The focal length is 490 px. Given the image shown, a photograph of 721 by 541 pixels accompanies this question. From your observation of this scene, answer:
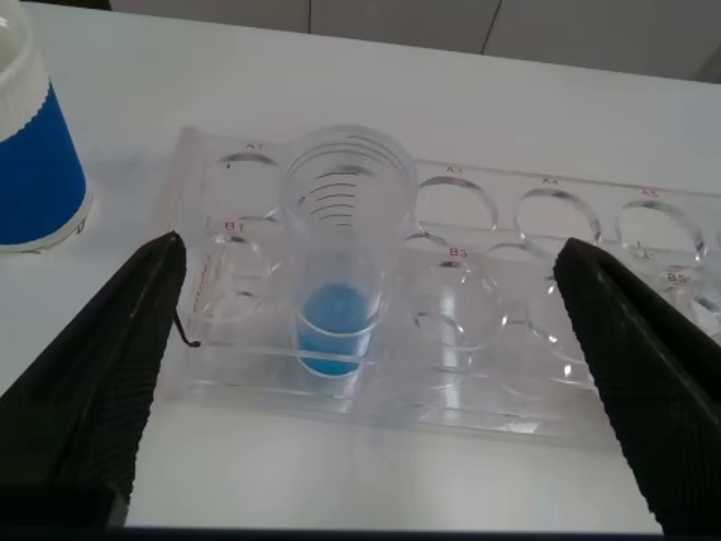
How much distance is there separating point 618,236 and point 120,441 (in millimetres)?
249

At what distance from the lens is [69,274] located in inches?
8.43

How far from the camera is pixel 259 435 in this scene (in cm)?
19.0

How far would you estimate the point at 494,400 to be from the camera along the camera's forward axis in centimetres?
20.7

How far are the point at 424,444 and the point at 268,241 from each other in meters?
0.102

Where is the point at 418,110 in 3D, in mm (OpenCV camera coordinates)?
(34, -96, 294)

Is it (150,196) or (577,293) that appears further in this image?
(150,196)

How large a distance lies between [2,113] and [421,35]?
105.2 centimetres

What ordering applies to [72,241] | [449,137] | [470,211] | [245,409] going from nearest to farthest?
[245,409], [72,241], [470,211], [449,137]

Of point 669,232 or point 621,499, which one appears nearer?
point 621,499

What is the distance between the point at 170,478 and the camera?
0.584 ft

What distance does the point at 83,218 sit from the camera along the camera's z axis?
22.9cm

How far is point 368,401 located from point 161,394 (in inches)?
3.35

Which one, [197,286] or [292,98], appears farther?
[292,98]

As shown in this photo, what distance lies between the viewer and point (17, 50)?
166 millimetres

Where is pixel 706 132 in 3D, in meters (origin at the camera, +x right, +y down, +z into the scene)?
(0.212, -0.084, 0.311)

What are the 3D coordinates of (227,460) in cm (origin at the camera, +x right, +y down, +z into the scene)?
(-5.1, 7.3, 18.4)

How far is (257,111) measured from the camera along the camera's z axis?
27.9 centimetres

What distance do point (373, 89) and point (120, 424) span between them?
0.264 m

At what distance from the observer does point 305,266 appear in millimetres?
159

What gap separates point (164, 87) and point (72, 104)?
0.173 feet

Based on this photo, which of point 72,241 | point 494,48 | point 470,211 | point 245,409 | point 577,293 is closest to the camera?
point 577,293

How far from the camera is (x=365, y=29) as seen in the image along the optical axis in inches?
41.58
